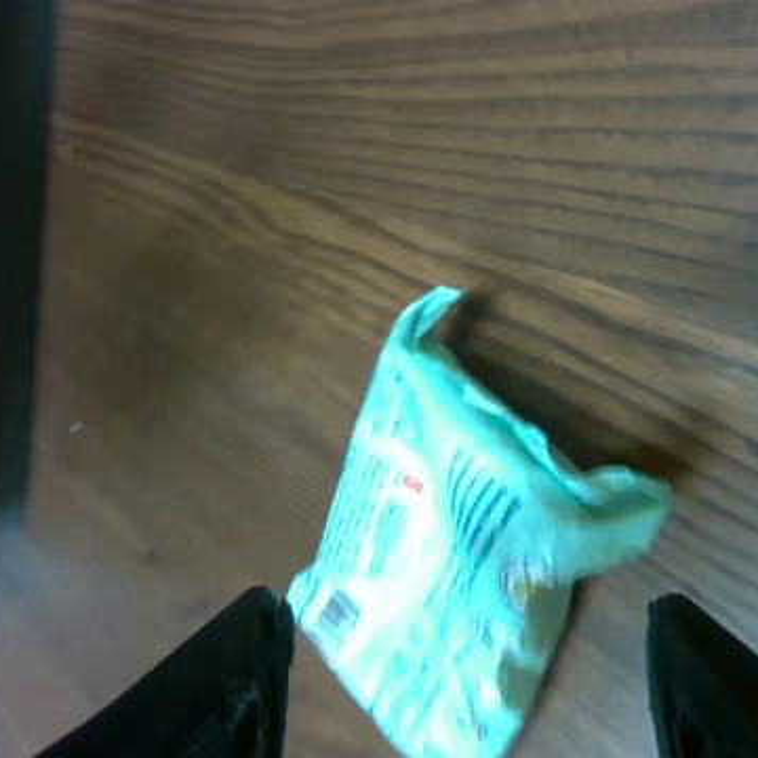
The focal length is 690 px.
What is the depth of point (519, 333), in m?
0.171
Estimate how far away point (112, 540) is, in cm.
31.4
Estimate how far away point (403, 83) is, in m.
0.186
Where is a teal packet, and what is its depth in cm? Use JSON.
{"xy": [460, 537], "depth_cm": 14.5}
